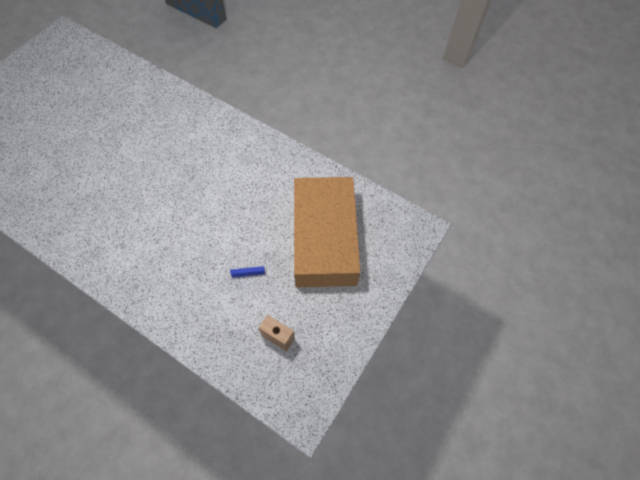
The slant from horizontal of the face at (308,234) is 0°.
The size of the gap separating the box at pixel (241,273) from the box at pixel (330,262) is 6.8 cm.
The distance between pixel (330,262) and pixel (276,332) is 18.4 cm.
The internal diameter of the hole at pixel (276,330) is 1.6 cm.
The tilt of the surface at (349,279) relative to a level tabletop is 90°.
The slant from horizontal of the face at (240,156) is 0°.
